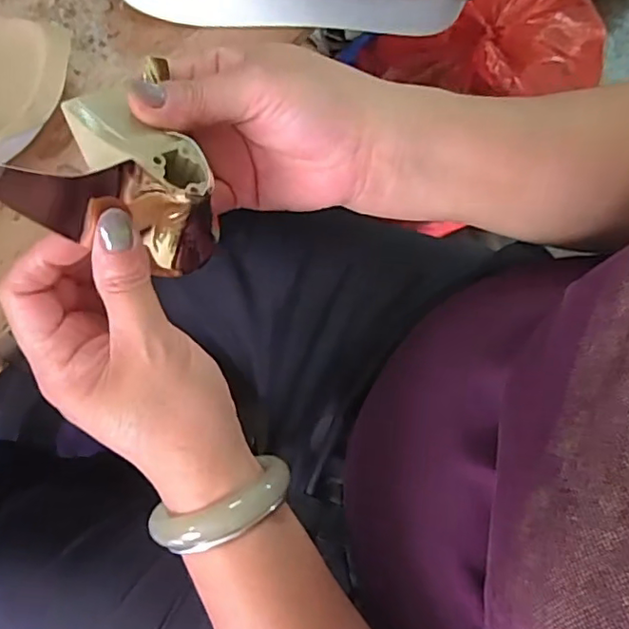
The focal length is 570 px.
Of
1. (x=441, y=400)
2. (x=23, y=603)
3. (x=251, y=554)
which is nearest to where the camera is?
(x=251, y=554)

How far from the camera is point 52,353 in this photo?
209 millimetres

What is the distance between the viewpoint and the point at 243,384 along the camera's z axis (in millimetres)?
549

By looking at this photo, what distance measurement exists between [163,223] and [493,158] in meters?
0.172

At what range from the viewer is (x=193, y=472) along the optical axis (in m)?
0.228

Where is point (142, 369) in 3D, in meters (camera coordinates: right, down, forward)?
(-0.069, 0.022, 0.216)

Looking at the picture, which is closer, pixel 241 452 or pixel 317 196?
pixel 241 452

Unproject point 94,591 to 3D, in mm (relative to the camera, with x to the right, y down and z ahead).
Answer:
(-178, 223, 421)

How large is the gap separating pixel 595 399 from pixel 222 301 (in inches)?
15.80

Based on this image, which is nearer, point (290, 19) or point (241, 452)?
point (241, 452)

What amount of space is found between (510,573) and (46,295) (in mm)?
193

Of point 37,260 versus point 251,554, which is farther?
point 251,554

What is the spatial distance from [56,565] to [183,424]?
11.68 inches

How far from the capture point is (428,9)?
1.276 ft

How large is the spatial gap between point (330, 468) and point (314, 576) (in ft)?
0.371

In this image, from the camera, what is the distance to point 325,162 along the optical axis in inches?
10.86

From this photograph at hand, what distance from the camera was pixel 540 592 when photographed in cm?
18.2

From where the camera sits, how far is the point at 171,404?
220 millimetres

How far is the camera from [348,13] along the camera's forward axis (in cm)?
38.6

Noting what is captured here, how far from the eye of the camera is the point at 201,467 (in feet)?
0.753

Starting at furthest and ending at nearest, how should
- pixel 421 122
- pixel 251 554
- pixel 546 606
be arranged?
1. pixel 421 122
2. pixel 251 554
3. pixel 546 606

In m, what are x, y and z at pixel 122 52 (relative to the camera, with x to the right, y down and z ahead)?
(-0.130, -0.172, 0.366)

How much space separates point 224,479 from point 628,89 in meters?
0.312
